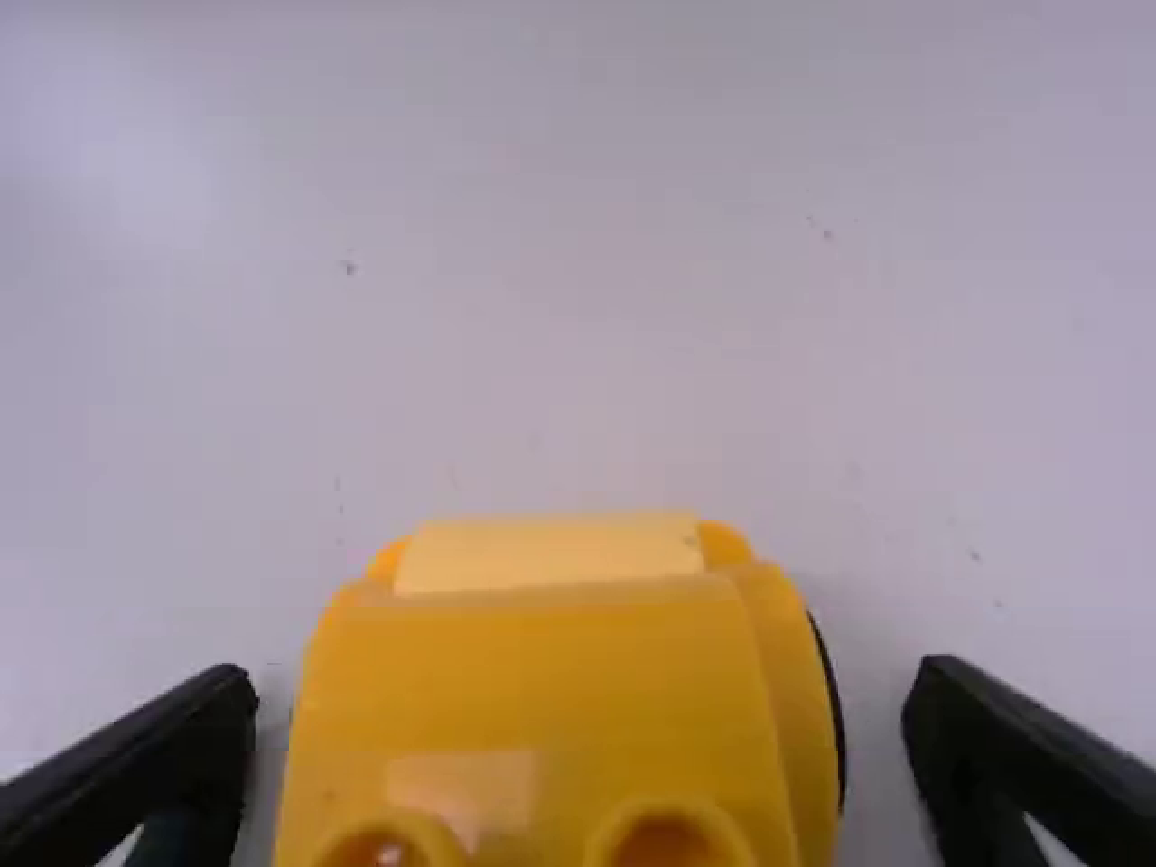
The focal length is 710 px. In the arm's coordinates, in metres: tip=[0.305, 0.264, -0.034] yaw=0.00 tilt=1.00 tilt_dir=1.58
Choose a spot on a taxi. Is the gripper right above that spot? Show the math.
Taxi: at (542, 696)
Where the gripper would land: (585, 701)
Gap right in the picture ≈ -0.003 m
Gap up in the picture ≈ -0.006 m
Picture right, in the arm's axes = (cos(yaw), sin(yaw)) = (cos(0.00), sin(0.00)) = (1.000, 0.000)
Picture up, in the arm's axes = (-sin(yaw), cos(yaw)) = (0.000, 1.000)
Move = gap right × picture right + gap up × picture up = -0.003 × (1.000, 0.000) + (-0.006) × (0.000, 1.000) = (-0.003, -0.006) m
Goal = tip + move = (0.305, 0.264) + (-0.003, -0.006) = (0.302, 0.258) m
Length of the move = √((-0.003)² + (-0.006)²) = 0.007 m
Lined up (within 0.02 m)? 0.007 < 0.02, so yes
